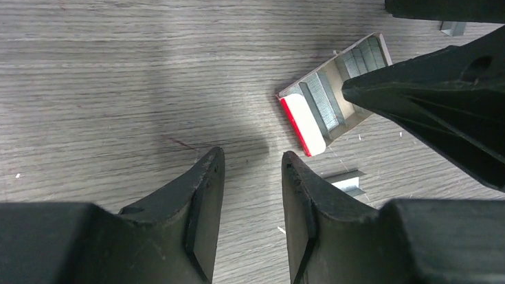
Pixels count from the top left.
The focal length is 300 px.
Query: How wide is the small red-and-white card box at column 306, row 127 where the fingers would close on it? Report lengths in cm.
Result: 1.1 centimeters
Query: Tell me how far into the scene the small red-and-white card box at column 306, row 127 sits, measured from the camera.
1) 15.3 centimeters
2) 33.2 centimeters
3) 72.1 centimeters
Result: 1)
